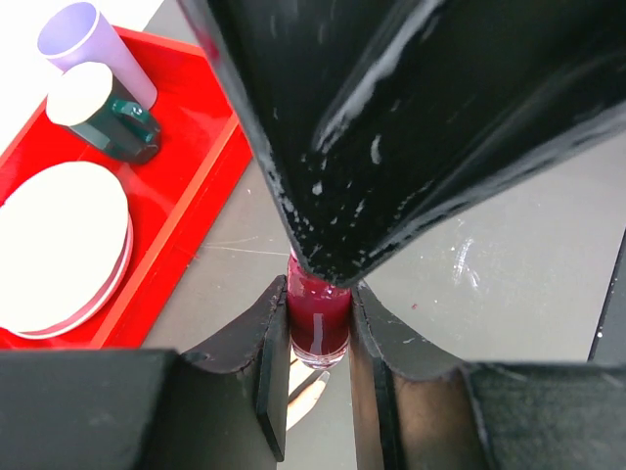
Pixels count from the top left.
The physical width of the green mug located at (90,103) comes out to 8 centimetres.
